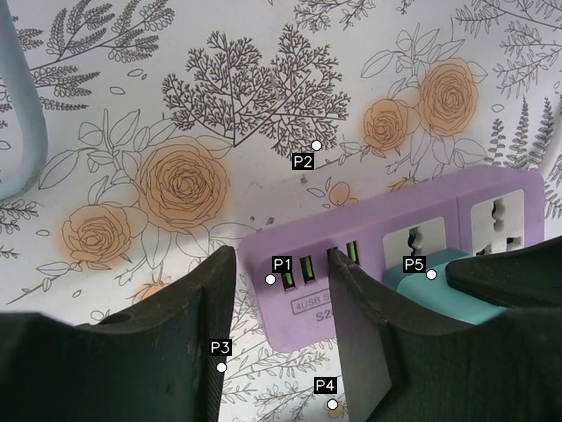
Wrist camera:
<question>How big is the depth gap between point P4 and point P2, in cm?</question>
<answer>4.0 cm.</answer>
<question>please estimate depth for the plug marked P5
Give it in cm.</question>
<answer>14.4 cm.</answer>
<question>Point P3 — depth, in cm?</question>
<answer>11.9 cm.</answer>
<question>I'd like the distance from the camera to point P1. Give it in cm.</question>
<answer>14.2 cm.</answer>
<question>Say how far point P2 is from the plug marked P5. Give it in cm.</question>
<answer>7.8 cm.</answer>
